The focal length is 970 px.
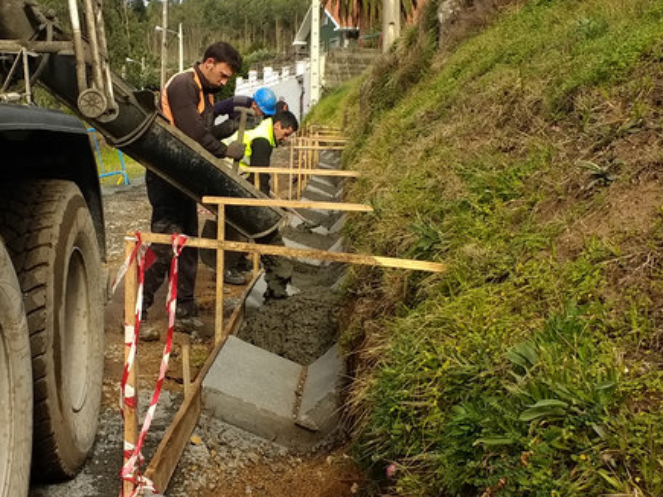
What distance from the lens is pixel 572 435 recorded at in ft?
9.69

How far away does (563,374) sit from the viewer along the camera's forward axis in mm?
3192

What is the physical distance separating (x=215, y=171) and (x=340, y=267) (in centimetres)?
215

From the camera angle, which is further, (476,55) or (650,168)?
(476,55)

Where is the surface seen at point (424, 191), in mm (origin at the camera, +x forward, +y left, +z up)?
(6565, -607, 384)

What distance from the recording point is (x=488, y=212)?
5350 mm

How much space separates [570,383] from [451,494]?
0.54 metres

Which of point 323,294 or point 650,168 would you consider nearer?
point 650,168

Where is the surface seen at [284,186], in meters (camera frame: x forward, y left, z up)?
(15.88, 0.80, 1.02)

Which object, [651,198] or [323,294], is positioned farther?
[323,294]

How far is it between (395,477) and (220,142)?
210 inches

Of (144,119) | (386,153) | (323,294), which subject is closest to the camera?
(144,119)

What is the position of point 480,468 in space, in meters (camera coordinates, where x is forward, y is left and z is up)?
(3.17, -0.47, -0.70)

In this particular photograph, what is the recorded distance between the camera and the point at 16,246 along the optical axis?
12.6ft

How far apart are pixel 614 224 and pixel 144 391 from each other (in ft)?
9.77

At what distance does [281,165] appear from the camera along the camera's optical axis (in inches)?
841

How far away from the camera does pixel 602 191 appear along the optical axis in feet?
15.0

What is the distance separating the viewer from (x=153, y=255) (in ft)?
25.1

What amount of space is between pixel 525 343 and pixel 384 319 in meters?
1.72

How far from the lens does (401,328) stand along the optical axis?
4.42 m

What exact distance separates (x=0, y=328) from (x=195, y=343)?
12.5 ft

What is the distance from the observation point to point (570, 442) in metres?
2.95

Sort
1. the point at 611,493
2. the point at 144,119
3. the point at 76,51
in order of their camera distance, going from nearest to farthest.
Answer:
the point at 611,493
the point at 76,51
the point at 144,119
